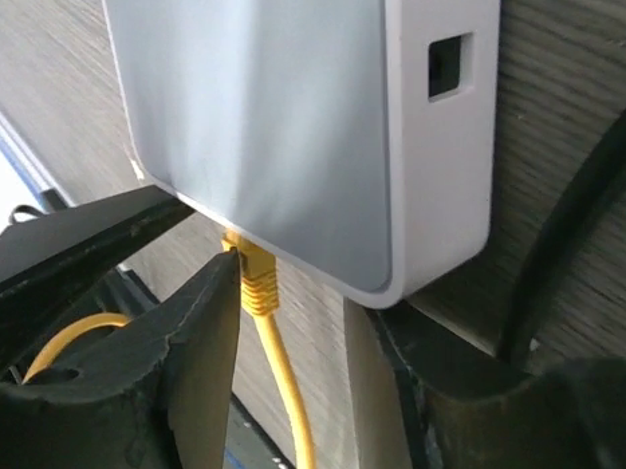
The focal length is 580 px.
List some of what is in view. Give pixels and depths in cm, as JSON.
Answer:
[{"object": "yellow plug", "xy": [259, 276], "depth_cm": 15.5}]

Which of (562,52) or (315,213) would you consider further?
(315,213)

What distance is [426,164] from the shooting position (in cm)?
8.7

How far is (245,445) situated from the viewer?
317mm

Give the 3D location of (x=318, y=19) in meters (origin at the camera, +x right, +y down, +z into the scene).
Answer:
(0.001, -0.032, 0.083)

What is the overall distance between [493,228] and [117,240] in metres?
0.09

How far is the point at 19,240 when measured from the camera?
5.70 inches

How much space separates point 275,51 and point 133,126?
7.5 centimetres

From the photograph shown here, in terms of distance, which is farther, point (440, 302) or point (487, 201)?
point (440, 302)

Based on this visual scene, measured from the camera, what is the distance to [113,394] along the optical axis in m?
0.06

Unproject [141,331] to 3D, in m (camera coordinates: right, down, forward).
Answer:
(-0.028, 0.016, 0.094)

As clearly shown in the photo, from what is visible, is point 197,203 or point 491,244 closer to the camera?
point 491,244

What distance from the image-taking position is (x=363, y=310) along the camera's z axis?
10.8 cm

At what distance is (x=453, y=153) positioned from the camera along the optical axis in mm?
90

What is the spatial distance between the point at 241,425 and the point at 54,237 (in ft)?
0.64

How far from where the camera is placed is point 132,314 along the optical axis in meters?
0.36

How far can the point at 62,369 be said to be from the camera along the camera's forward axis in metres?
0.08

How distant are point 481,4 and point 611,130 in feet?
0.08
